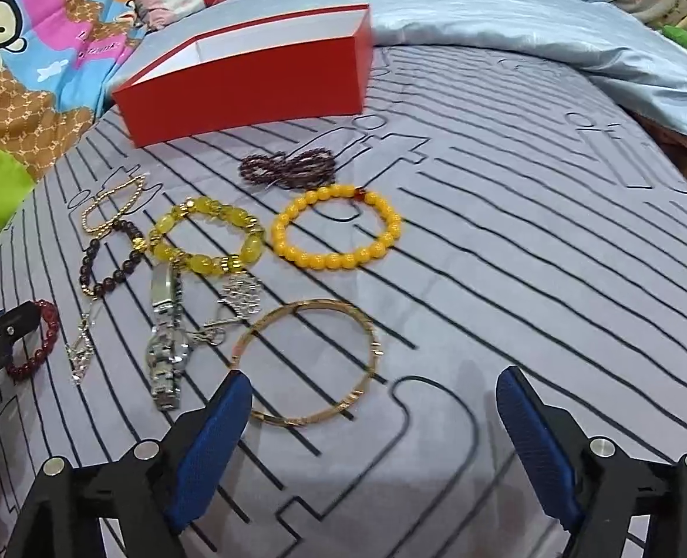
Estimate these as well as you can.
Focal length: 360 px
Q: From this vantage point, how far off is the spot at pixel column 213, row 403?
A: Around 9.3cm.
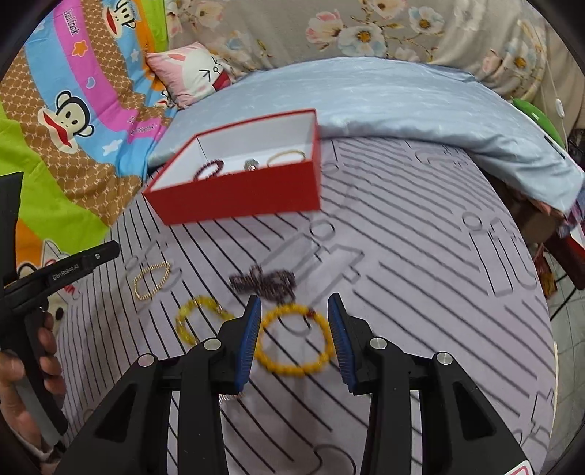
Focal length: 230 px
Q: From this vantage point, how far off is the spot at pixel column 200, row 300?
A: Around 20.4cm.
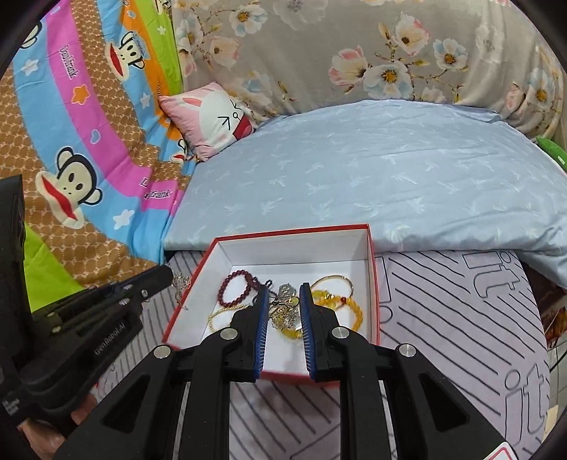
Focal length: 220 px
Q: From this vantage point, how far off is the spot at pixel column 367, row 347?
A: Around 6.9cm.
